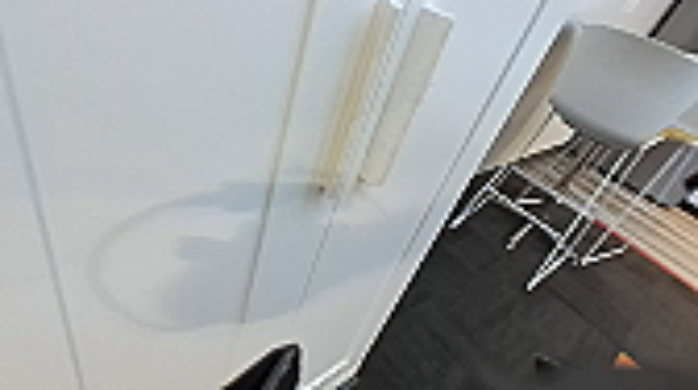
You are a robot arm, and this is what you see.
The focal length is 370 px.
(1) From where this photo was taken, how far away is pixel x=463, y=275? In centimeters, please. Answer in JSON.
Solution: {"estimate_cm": 174.1}
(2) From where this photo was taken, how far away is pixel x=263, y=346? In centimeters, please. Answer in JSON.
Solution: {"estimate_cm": 64.8}
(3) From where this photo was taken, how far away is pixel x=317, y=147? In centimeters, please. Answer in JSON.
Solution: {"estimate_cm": 39.7}
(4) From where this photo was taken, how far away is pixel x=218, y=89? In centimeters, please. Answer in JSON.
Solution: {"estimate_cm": 29.3}
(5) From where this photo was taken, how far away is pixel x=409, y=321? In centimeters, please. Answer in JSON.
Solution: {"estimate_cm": 145.4}
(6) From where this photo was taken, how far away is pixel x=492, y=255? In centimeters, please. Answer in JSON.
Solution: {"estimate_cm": 191.8}
